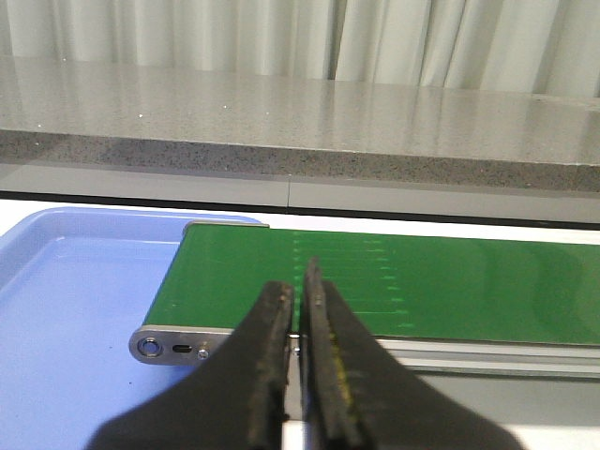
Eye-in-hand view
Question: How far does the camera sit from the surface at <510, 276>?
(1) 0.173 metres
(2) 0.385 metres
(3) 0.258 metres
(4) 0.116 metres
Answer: (2)

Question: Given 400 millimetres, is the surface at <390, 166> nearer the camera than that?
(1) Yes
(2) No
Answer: (2)

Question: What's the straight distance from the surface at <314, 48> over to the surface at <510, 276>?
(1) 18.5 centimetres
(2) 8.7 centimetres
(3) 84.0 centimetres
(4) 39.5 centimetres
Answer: (3)

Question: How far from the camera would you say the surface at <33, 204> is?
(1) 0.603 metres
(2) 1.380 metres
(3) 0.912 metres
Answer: (1)

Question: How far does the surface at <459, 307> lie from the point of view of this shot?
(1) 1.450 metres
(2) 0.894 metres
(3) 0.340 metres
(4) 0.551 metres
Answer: (3)

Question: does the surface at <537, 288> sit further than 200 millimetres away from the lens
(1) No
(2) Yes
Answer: (2)

